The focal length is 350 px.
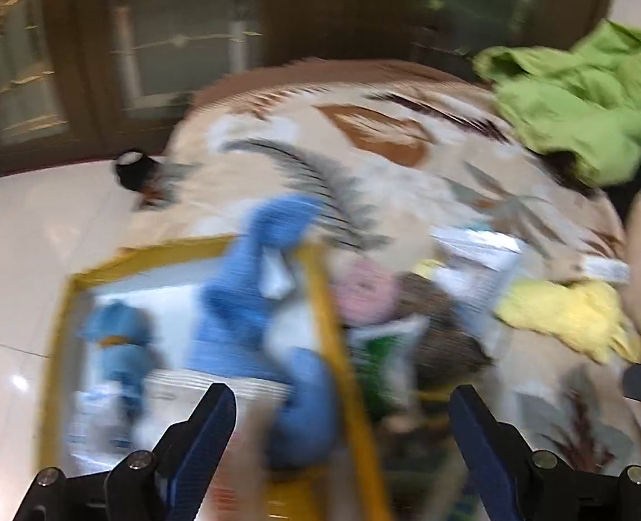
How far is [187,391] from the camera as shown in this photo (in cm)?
14.5

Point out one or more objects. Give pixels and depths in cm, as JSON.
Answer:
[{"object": "yellow-rimmed tray", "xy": [324, 299], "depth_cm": 20.5}, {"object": "bed", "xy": [392, 137], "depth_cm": 39.0}, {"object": "blue towel", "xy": [261, 286], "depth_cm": 20.6}]

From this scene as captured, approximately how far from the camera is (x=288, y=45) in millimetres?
866

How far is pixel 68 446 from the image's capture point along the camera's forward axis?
0.521 feet

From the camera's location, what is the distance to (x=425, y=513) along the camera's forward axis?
0.156 m

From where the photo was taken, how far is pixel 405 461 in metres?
0.173

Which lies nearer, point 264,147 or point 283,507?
point 283,507

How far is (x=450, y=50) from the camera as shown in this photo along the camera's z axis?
0.850m

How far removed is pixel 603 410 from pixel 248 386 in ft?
0.928

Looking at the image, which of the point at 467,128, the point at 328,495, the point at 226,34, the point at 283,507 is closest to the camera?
the point at 283,507

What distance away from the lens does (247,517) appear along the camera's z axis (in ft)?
0.384

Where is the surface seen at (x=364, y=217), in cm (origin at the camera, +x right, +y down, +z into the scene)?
(3.8, -3.8, 31.0)

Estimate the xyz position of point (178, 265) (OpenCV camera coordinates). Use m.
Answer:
(-0.099, 0.002, 0.231)

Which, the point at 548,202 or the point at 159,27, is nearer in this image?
the point at 548,202

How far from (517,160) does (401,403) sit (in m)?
0.405

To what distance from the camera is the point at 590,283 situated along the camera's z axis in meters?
0.234

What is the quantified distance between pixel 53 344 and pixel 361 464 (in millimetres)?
206

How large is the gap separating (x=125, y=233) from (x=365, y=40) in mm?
854
